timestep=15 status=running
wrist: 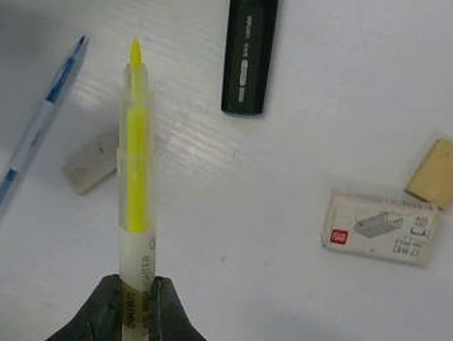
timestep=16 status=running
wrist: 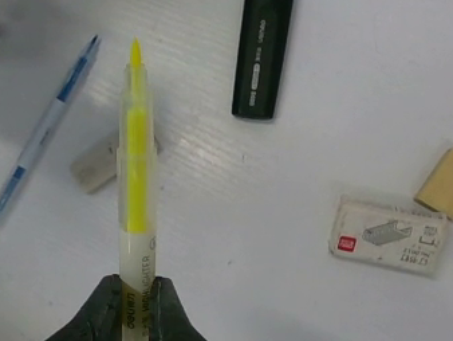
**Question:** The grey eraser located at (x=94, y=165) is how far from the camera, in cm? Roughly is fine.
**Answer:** 32

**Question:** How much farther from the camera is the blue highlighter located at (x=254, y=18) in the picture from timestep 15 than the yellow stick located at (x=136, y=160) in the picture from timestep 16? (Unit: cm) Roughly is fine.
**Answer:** 16

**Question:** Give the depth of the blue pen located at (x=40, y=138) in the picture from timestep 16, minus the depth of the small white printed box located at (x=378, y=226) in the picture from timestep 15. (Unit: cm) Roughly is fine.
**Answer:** 6

